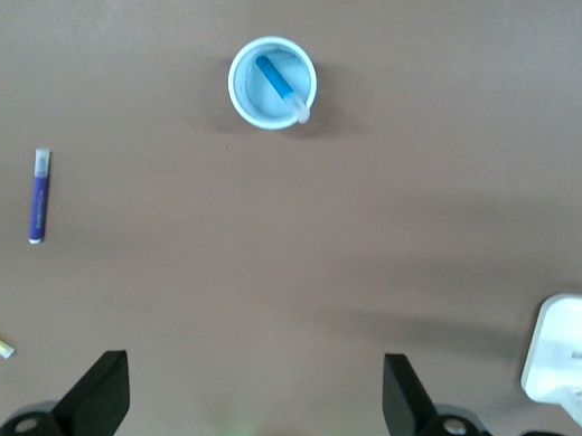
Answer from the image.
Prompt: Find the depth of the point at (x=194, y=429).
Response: 67.9 centimeters

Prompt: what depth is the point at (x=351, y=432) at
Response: 67.1 centimeters

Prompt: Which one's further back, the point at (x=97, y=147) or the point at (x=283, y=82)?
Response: the point at (x=97, y=147)

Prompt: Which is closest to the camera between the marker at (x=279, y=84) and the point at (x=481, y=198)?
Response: the marker at (x=279, y=84)

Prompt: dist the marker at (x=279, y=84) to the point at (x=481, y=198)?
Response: 29.9 centimeters

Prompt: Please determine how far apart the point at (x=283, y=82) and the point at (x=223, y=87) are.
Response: 9.1 centimeters

